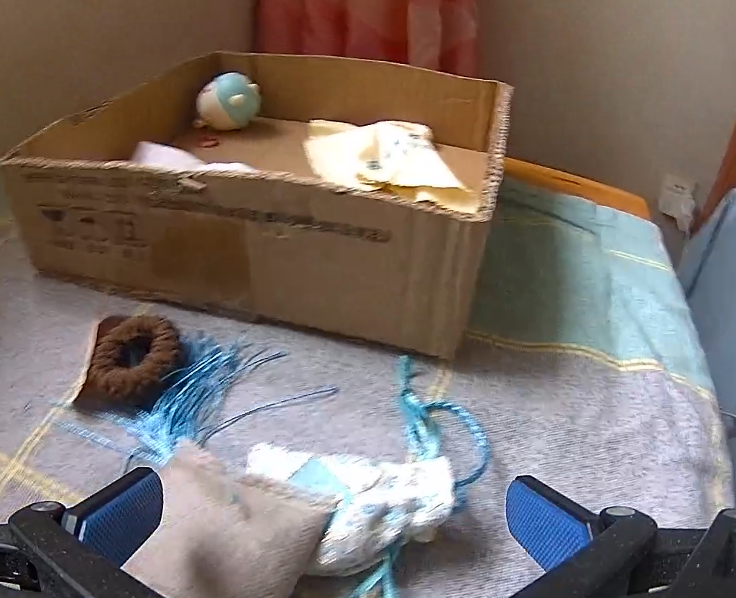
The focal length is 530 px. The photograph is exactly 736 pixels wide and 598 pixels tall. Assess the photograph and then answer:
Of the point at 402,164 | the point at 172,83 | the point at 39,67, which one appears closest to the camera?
the point at 402,164

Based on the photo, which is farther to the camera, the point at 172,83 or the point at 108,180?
the point at 172,83

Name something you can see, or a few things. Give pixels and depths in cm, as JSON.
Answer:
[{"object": "grey blanket", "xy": [571, 420], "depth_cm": 22.2}, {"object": "beige pouch", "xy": [226, 543], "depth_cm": 15.1}]

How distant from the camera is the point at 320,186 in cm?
20.5

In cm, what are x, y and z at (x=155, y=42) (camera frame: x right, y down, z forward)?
(-26.2, -33.3, 58.8)

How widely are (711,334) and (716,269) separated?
142 mm

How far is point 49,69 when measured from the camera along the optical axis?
0.438m

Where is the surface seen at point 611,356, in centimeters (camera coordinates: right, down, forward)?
(12.8, 2.7, 25.9)

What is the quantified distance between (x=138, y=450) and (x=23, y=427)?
0.061 metres

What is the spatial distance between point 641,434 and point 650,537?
0.158m

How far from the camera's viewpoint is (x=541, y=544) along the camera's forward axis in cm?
10.6

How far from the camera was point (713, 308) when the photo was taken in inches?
33.80

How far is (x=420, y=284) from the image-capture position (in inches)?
8.69

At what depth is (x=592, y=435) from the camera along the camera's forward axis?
21.5 cm

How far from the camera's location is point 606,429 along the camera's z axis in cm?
21.8

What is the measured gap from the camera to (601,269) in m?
0.326

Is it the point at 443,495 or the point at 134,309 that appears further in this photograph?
the point at 134,309

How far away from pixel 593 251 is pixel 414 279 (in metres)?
0.184
